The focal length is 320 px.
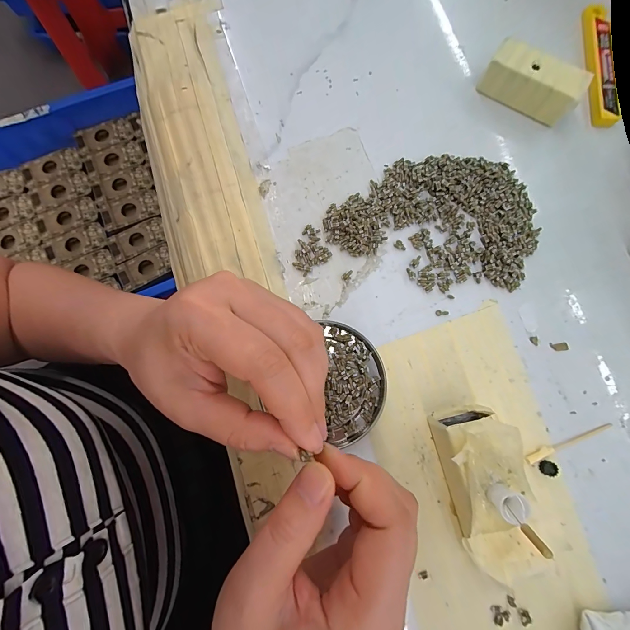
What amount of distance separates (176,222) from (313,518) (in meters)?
0.207

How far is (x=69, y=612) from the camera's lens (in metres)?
0.160

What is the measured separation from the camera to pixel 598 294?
220mm

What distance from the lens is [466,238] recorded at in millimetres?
224

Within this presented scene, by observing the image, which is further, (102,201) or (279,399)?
(102,201)

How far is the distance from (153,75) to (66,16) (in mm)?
1297

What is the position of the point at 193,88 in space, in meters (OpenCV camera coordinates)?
(-0.094, -0.175, 0.248)

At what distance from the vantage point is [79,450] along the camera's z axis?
0.190 meters

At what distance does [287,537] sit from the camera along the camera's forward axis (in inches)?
4.90

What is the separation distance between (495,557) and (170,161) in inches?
12.53

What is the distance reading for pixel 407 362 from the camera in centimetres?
21.4

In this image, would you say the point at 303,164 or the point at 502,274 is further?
the point at 303,164

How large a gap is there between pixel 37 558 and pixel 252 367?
156 mm

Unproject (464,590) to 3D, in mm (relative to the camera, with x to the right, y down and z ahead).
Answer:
(88, 163, 190)

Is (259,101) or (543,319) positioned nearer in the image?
(543,319)

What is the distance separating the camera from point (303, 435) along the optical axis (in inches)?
5.18

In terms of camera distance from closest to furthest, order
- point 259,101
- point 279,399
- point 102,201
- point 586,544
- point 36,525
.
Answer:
1. point 279,399
2. point 36,525
3. point 586,544
4. point 259,101
5. point 102,201

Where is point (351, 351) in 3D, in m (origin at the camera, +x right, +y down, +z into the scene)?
(0.024, 0.024, 0.211)

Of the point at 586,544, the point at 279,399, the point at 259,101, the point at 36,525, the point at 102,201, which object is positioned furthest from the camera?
the point at 102,201

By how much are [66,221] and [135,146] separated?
0.173m

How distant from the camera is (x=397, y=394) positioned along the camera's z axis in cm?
21.0

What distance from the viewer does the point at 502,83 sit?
0.756 ft

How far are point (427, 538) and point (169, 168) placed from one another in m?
0.305
